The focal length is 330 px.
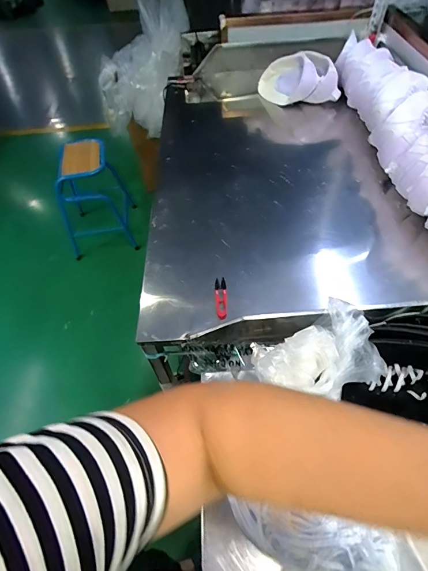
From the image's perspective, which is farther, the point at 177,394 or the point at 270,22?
the point at 270,22

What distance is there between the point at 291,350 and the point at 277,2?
148.0 cm

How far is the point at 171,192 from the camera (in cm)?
91.7

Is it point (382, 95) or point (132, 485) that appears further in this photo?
point (382, 95)

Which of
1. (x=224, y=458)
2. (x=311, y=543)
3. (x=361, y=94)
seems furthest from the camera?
(x=361, y=94)

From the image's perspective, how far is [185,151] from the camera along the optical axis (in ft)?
3.341

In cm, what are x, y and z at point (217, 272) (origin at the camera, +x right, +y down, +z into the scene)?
(0.7, -2.9, 73.9)

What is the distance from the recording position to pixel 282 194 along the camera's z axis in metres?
0.903

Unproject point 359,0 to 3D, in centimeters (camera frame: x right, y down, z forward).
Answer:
(56.1, -109.7, 127.6)

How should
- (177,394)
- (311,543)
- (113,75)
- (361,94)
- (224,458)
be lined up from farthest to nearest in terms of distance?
(113,75), (361,94), (311,543), (177,394), (224,458)

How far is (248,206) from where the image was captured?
0.871m

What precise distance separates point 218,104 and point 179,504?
1.633 metres

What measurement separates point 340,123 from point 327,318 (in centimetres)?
98.1

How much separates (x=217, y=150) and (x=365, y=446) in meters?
0.993

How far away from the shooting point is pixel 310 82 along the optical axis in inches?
44.05

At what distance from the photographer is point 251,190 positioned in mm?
912

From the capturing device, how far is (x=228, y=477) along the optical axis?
22.3 centimetres

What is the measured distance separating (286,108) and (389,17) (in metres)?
0.507

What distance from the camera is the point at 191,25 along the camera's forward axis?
75.98 inches

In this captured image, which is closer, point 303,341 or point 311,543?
point 311,543

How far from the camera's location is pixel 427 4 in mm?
1360

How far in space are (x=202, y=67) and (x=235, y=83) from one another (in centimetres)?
16.0

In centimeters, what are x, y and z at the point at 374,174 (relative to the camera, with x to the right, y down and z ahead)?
(46.5, -32.1, 95.8)
